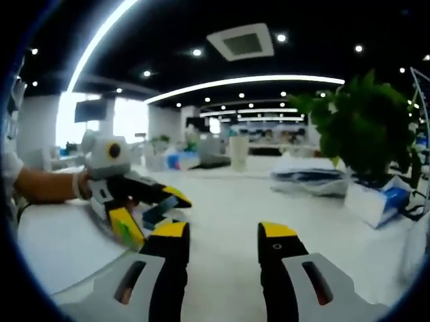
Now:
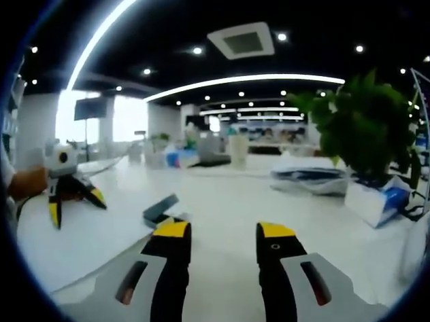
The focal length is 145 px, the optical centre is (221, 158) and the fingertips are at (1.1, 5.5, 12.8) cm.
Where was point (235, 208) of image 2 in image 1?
[233, 211]
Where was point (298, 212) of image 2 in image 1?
[297, 215]
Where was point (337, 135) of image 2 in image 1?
[336, 136]
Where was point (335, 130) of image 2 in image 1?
[334, 130]
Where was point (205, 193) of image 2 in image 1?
[204, 195]
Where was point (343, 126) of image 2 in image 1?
[342, 127]
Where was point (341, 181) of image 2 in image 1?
[341, 182]
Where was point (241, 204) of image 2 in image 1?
[240, 207]
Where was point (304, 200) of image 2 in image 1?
[304, 201]
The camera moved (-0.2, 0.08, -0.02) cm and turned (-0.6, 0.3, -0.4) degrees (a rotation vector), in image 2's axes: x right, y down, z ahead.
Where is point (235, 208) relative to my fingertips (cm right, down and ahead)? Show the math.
Match in image 1: (233, 211)
Lens distortion: small
With the camera's turn undone = (233, 211) rotated by (0.6, -0.3, 0.4) degrees = (232, 209)
Shift in x = 232 - 235 = -3 px, too small to triangulate
Depth by eye ≈ 23.8 cm
Right of the camera ≈ 2.5 cm
Down from the camera ≈ 8.6 cm
Offset = (right, down, depth) - fingertips = (2.5, 8.6, 23.8) - (1.1, 5.5, 12.8) = (1.4, 3.1, 11.0) cm
Between the fingers? no
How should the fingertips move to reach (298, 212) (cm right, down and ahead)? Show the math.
Match in image 1: (297, 215)
Lens distortion: too large to triangulate
Depth by eye ≈ 20.3 cm
Right of the camera ≈ 12.8 cm
Down from the camera ≈ 9.0 cm
Offset = (right, down, depth) - fingertips = (12.8, 9.0, 20.3) - (1.1, 5.5, 12.8) = (11.7, 3.5, 7.5) cm
Between the fingers? no
